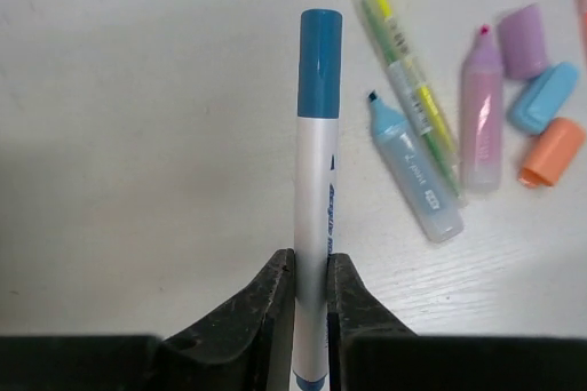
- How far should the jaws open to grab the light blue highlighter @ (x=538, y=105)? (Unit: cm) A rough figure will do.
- 2 cm
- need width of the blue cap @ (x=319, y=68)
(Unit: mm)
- 13 mm
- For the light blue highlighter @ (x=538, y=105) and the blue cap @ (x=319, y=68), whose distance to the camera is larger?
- the light blue highlighter
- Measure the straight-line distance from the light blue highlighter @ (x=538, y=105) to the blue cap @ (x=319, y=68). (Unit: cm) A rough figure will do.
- 19 cm
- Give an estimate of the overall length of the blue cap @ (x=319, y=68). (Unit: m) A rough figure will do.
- 0.03 m
